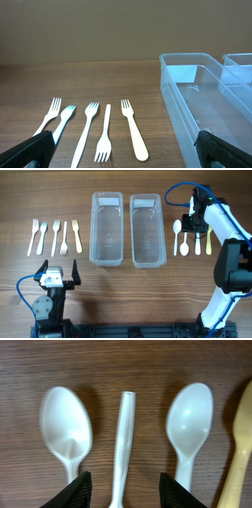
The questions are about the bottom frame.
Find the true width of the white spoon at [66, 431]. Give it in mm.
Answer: 39 millimeters
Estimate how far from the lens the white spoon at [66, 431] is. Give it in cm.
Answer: 11.5 centimeters
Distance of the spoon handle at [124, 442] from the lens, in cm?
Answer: 12.7 centimeters
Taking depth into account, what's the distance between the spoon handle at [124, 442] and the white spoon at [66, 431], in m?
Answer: 0.047 meters
